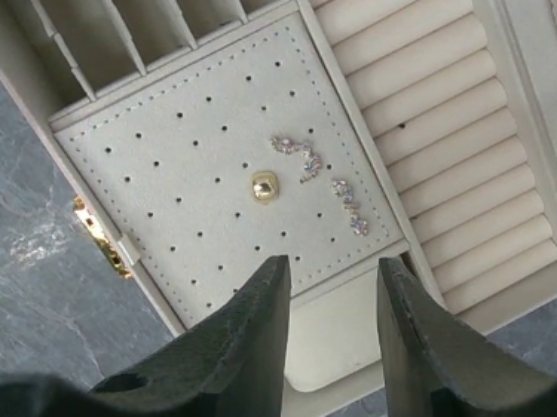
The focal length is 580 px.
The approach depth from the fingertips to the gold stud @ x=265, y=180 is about 6.7 cm.
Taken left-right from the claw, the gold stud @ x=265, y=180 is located 2.6 cm left.
